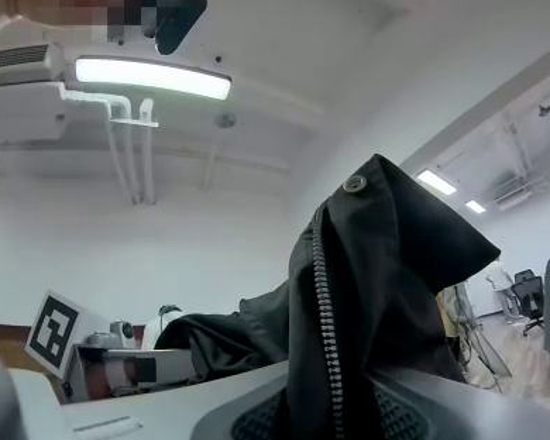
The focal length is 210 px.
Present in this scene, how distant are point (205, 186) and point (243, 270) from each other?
1.14 meters

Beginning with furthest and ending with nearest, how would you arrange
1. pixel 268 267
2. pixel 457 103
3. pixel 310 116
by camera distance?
pixel 268 267
pixel 310 116
pixel 457 103

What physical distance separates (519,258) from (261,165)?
233.34 inches

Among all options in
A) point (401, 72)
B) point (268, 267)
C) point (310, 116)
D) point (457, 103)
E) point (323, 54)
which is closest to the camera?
point (457, 103)

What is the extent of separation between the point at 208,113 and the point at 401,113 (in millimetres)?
1771

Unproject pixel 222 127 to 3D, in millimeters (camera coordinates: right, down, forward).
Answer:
(-479, -803, 1884)

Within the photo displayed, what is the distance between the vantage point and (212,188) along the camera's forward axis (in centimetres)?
288.4

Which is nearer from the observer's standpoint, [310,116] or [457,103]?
[457,103]

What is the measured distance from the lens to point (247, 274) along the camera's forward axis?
2511 mm

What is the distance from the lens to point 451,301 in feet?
3.19

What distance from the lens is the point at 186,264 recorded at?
2341mm

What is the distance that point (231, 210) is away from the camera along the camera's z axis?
2828mm

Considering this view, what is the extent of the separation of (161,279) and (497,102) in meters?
3.15

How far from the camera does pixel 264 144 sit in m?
2.59

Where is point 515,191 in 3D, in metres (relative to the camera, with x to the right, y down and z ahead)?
(5.495, -0.963, 3.040)

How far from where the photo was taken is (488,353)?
692 millimetres

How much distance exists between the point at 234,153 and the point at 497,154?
15.019 feet

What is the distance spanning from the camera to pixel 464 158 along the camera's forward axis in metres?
2.88

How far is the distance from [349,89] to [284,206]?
5.647 feet

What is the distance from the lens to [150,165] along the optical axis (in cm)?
209.7

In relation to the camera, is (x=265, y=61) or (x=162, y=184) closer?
(x=265, y=61)

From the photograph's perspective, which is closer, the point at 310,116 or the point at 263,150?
the point at 310,116

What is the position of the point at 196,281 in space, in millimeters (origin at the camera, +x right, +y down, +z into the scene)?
(-867, 638, 2294)
